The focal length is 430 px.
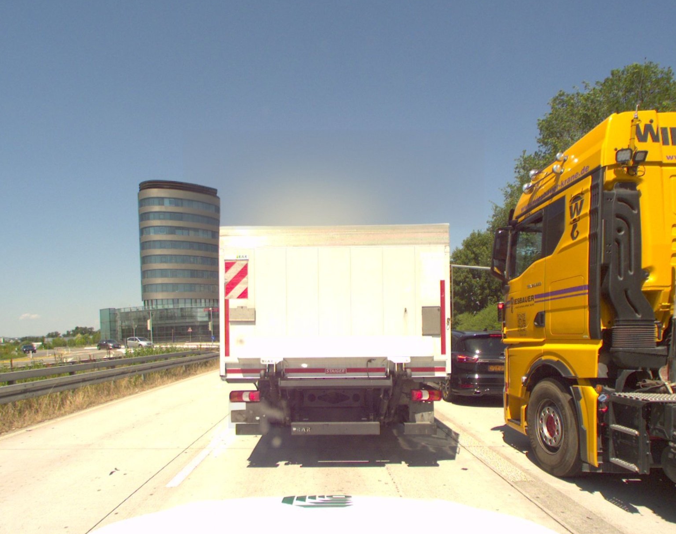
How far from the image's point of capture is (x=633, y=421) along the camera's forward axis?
139 inches

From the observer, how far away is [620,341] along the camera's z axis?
13.4ft

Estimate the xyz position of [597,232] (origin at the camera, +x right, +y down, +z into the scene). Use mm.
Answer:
(2367, -272, 4216)

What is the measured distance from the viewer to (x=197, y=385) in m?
12.7

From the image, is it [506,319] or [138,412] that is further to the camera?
[138,412]

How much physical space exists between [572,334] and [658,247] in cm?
105

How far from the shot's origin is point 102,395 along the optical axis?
10.2m

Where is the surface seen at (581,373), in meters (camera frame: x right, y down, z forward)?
(2.32, 1.03, 4.18)

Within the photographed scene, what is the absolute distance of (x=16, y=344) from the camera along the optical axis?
1765 inches

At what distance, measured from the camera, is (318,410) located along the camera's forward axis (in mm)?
5121

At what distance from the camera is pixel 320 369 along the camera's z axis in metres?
4.63

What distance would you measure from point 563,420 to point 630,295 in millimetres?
1349

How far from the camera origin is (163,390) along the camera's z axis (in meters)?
11.6

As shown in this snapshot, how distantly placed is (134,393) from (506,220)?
10006mm

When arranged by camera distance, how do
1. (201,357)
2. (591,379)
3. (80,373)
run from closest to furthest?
(591,379), (80,373), (201,357)

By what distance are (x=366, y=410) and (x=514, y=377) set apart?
6.66 feet

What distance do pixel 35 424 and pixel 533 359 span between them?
8.14 m

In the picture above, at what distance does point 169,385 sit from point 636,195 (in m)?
12.6

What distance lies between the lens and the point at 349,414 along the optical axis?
5115 millimetres

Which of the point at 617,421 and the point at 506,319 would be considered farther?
the point at 506,319

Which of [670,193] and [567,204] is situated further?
[567,204]

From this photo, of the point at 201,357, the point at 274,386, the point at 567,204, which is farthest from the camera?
the point at 201,357

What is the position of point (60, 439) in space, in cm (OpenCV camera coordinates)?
(-420, 256, 587)
